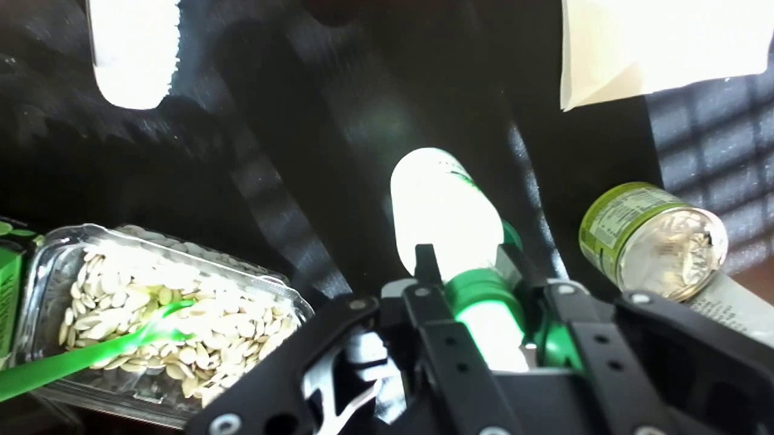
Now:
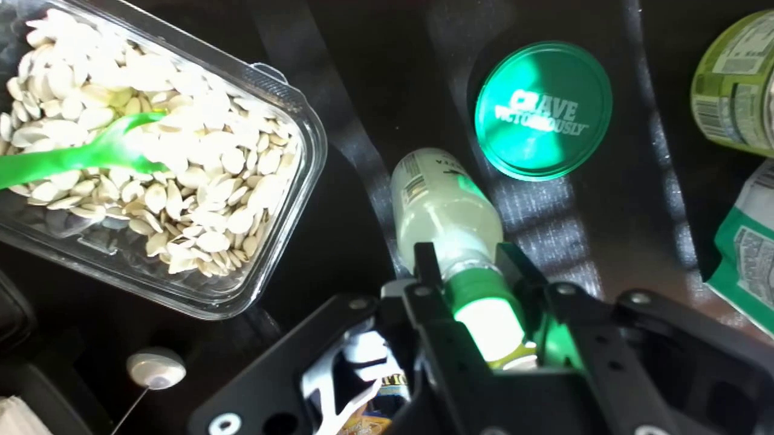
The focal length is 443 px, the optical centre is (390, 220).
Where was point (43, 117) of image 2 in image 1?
[98, 308]
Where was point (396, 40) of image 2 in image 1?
[361, 215]
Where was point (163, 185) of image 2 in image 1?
[193, 347]
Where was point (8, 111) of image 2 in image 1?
[70, 306]
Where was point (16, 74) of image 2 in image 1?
[75, 280]
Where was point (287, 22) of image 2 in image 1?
[277, 209]
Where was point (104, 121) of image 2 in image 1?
[143, 303]
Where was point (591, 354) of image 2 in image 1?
on the gripper
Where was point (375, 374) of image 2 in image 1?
on the gripper
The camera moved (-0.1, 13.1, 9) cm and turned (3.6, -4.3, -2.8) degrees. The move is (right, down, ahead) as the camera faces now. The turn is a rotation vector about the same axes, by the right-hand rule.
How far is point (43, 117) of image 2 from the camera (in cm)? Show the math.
In image 1: (98, 308)
Lens distortion: small
With the camera's turn undone = (98, 308) rotated by (-3.6, 4.3, 2.8) degrees = (136, 319)
Shift in y = 319 − 117 = 202 px
Pixels from centre = 319 − 220 = 99 px
Depth = (focal length × move down − pixels from centre × move ahead) ÷ shift = (443 × 13.1 − 99 × 9) ÷ 202 = (5803.3 − 891) ÷ 202 = 4912.3 ÷ 202 = 24.3 cm
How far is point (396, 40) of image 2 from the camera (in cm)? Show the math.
In image 1: (361, 215)
Lens distortion: small
With the camera's turn undone = (361, 215) rotated by (-3.6, 4.3, 2.8) degrees = (394, 242)
Shift in y = 242 − 40 = 202 px
Pixels from centre = 242 − 220 = 22 px
Depth = (focal length × move down − pixels from centre × move ahead) ÷ shift = (443 × 13.1 − 22 × 9) ÷ 202 = (5803.3 − 198) ÷ 202 = 5605.3 ÷ 202 = 27.7 cm
